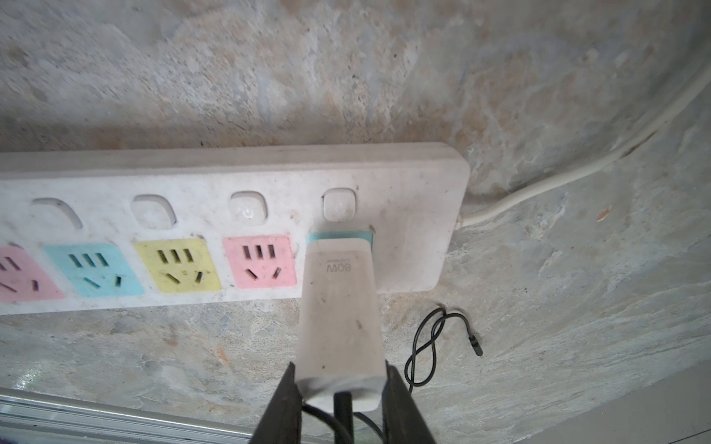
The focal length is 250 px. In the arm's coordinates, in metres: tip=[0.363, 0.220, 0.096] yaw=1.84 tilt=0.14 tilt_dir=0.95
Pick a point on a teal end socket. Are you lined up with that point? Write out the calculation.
Teal end socket: at (341, 235)
Where the gripper would land: (346, 378)
Offset right in the picture ≈ 0.001 m
Offset up in the picture ≈ 0.027 m
Picture right, in the arm's axes = (cos(yaw), sin(yaw)) = (cos(1.84), sin(1.84)) = (-0.266, 0.964)
Picture up, in the arm's axes = (-sin(yaw), cos(yaw)) = (-0.964, -0.266)
Move = offset right × picture right + offset up × picture up = 0.001 × (-0.266, 0.964) + 0.027 × (-0.964, -0.266) = (-0.026, -0.006) m
Target = tip + move = (0.363, 0.220) + (-0.026, -0.006) = (0.337, 0.214) m
Distance to move = √((-0.026)² + (-0.006)²) = 0.027 m
Lined up (within 0.02 m)? 0.027 ≥ 0.02, so no
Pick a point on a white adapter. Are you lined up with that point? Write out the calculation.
White adapter: at (339, 346)
Where the gripper would land: (346, 378)
Offset right in the picture ≈ -0.003 m
Offset up in the picture ≈ 0.019 m
Picture right, in the arm's axes = (cos(yaw), sin(yaw)) = (cos(1.84), sin(1.84)) = (-0.266, 0.964)
Picture up, in the arm's axes = (-sin(yaw), cos(yaw)) = (-0.964, -0.266)
Move = offset right × picture right + offset up × picture up = -0.003 × (-0.266, 0.964) + 0.019 × (-0.964, -0.266) = (-0.018, -0.008) m
Target = tip + move = (0.363, 0.220) + (-0.018, -0.008) = (0.345, 0.212) m
Distance to move = √((-0.018)² + (-0.008)²) = 0.01970 m
Lined up (within 0.02 m)? 0.01970 < 0.02, so yes
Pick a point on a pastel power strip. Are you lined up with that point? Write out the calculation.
Pastel power strip: at (142, 227)
Where the gripper would land: (346, 378)
Offset right in the picture ≈ -0.091 m
Offset up in the picture ≈ 0.034 m
Picture right, in the arm's axes = (cos(yaw), sin(yaw)) = (cos(1.84), sin(1.84)) = (-0.266, 0.964)
Picture up, in the arm's axes = (-sin(yaw), cos(yaw)) = (-0.964, -0.266)
Move = offset right × picture right + offset up × picture up = -0.091 × (-0.266, 0.964) + 0.034 × (-0.964, -0.266) = (-0.009, -0.097) m
Target = tip + move = (0.363, 0.220) + (-0.009, -0.097) = (0.354, 0.123) m
Distance to move = √((-0.009)² + (-0.097)²) = 0.097 m
Lined up (within 0.02 m)? 0.097 ≥ 0.02, so no
